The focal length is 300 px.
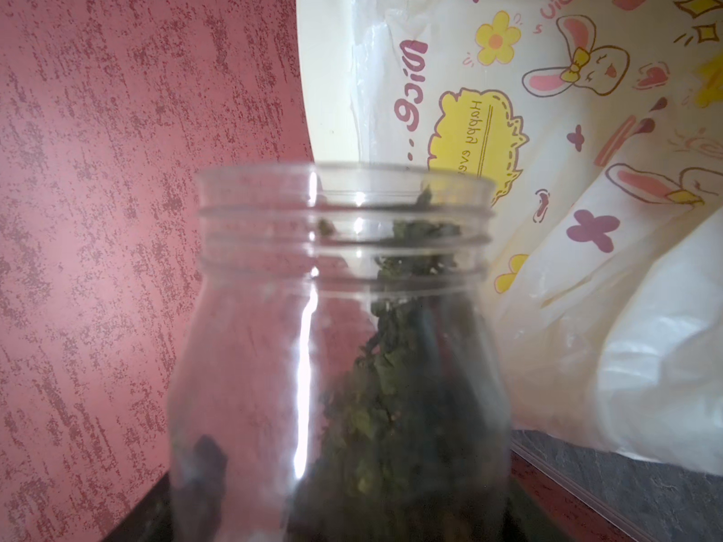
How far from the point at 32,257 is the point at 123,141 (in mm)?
172

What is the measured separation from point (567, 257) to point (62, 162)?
1.679 feet

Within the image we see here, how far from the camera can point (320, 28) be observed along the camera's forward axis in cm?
20.6

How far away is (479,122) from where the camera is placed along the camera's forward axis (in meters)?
0.24

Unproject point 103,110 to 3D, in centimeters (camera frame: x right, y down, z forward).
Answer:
(-32.6, -18.9, 35.2)

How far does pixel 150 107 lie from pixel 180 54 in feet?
0.26

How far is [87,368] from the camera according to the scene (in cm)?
36.9

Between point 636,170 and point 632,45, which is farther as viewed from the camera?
point 632,45

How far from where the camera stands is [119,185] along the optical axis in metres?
0.36

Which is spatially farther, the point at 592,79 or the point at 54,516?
the point at 54,516

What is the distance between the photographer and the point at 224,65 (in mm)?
408

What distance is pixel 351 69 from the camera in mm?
224

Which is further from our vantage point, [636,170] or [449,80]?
[449,80]

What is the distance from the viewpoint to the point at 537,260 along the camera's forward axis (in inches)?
5.89

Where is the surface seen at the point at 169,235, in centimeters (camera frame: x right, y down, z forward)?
(-26.5, -4.6, 39.6)

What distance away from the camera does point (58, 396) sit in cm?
35.8

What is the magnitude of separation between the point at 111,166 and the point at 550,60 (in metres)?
0.48

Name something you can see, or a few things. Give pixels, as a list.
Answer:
- open jar (339,328)
